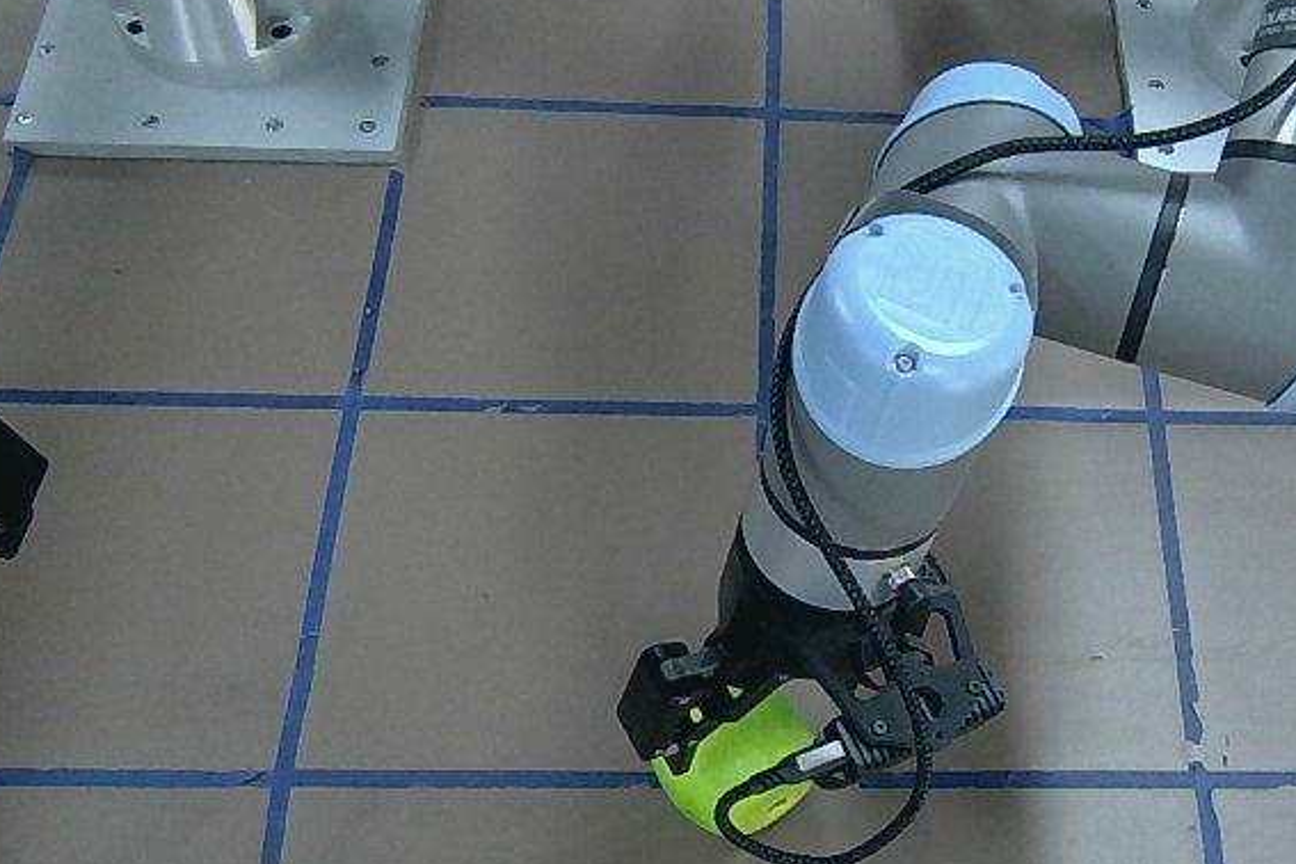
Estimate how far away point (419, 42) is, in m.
1.103
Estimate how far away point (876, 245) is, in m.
0.529
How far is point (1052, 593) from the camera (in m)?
0.919
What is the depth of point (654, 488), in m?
0.941
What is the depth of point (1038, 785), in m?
0.860
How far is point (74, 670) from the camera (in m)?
0.866
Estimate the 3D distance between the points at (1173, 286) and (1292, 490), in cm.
40.5
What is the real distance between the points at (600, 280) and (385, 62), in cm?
23.6
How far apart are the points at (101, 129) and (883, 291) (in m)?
0.758
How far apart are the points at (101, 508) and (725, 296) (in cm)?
38.7
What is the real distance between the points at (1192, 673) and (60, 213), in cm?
77.1
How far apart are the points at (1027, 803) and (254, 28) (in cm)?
71.4
